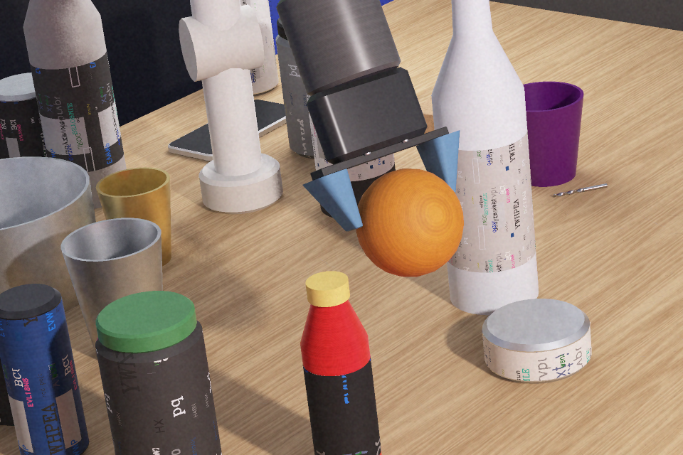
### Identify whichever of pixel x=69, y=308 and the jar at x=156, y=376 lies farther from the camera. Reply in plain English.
When pixel x=69, y=308 and the jar at x=156, y=376 are compared by camera distance, the farther is pixel x=69, y=308.

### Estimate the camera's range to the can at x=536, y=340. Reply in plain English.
Looking through the camera, the can at x=536, y=340 is about 1.43 metres away.

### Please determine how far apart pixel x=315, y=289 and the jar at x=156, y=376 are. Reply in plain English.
Between pixel x=315, y=289 and the jar at x=156, y=376, the distance is 0.13 metres.

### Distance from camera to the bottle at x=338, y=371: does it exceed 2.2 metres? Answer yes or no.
No

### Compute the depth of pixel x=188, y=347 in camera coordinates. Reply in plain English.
Relative to the camera, pixel x=188, y=347 sits at a depth of 1.30 metres.

